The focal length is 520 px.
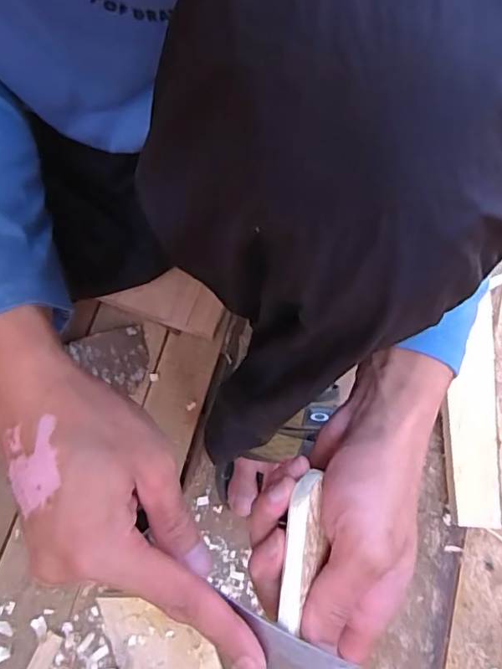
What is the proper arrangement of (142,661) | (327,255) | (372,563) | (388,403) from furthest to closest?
1. (142,661)
2. (388,403)
3. (372,563)
4. (327,255)

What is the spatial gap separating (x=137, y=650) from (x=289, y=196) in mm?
504

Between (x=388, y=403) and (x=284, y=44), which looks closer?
(x=284, y=44)

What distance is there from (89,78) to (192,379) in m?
0.350

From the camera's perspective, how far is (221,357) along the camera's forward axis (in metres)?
0.592

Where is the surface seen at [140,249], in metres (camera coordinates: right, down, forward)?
(-0.109, -0.083, 0.506)

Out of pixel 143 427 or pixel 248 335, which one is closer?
pixel 143 427

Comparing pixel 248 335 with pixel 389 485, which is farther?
pixel 248 335

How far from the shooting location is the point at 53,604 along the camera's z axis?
1.743 feet

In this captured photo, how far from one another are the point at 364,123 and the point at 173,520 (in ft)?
0.688

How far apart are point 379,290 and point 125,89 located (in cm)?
23.5

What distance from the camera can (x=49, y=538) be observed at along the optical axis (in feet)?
0.769

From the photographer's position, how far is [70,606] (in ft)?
1.747

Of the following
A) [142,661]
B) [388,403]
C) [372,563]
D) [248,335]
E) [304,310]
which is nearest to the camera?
[304,310]

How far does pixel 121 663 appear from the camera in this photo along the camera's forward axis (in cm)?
50.5

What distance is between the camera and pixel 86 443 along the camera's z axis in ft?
0.787

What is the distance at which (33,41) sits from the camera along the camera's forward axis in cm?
27.3

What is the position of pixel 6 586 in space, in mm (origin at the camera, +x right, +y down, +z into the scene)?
(-244, 250, 533)

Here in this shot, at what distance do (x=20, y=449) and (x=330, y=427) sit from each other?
0.168 metres

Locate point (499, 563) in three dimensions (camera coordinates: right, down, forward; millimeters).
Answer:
(251, 231, 560)

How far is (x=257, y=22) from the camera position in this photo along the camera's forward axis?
4.88 inches

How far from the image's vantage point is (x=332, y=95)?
125 millimetres

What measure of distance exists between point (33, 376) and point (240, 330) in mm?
364
